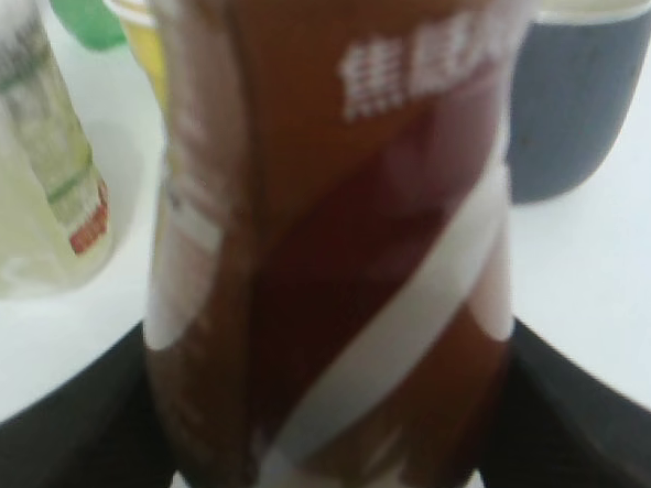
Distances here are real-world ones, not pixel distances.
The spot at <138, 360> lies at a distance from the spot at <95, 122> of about 197 mm.
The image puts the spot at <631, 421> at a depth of 72 mm.
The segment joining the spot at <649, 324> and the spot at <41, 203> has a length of 196 mm.
